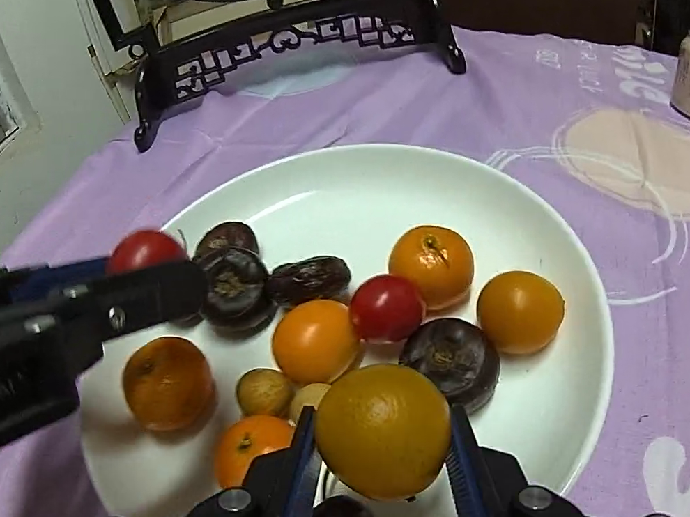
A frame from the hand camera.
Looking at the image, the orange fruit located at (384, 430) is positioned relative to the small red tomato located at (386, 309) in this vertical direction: down.
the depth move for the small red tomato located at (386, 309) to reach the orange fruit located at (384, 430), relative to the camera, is closer
